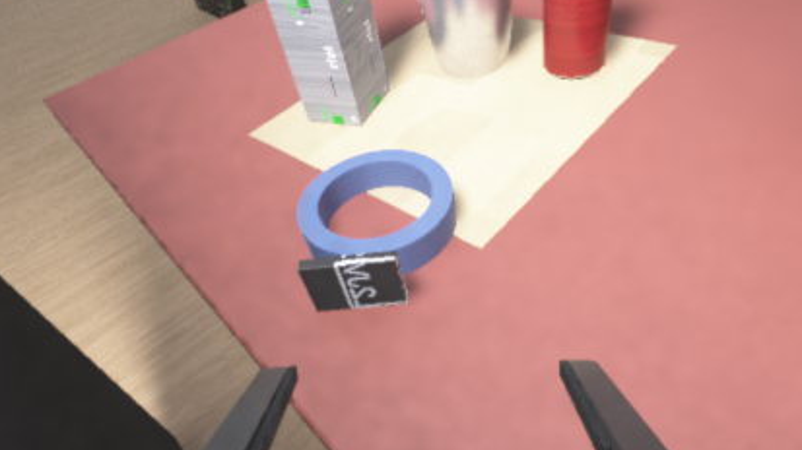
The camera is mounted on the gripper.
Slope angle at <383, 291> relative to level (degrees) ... 90
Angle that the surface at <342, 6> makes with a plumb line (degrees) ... 0
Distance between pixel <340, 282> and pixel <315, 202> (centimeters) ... 7.6
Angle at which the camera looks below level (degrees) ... 43
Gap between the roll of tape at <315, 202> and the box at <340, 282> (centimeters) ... 1.2
